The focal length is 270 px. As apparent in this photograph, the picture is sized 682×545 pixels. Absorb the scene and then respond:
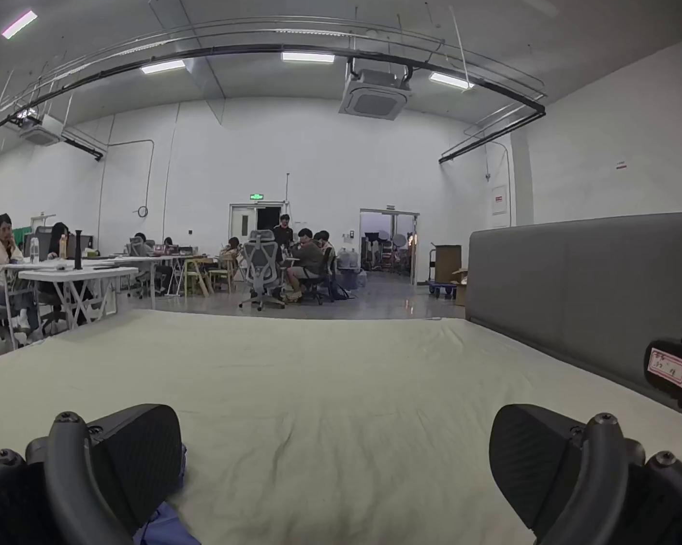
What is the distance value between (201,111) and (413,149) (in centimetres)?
630.8

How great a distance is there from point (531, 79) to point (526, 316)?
21.433 feet

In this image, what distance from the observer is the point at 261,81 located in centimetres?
588.4

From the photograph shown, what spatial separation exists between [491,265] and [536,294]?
35.0cm

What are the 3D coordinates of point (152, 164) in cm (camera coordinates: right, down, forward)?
(-539.2, -313.2, 631.6)

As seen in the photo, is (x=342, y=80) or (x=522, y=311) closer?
(x=522, y=311)

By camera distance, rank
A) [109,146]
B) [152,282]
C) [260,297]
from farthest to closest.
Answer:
[109,146]
[260,297]
[152,282]

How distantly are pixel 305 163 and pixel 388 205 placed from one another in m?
2.568

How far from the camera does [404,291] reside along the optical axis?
6519mm

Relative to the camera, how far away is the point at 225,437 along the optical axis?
1.441ft

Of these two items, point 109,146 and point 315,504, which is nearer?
point 315,504

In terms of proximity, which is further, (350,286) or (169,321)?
(350,286)

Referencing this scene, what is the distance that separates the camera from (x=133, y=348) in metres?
0.788

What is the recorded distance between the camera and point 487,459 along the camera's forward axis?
378mm

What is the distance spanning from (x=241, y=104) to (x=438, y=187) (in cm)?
621.3

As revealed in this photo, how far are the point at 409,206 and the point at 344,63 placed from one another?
4.206 meters

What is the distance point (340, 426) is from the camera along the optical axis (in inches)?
20.31

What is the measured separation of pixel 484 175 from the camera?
306.85 inches

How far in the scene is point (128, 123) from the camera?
19.737ft

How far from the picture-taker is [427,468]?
0.381 meters

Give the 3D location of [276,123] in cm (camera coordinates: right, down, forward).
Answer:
(-177.8, -414.7, 680.1)

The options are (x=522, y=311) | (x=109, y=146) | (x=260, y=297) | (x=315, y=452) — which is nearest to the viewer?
(x=315, y=452)

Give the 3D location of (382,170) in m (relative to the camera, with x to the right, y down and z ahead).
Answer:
(1.165, -2.864, 7.350)
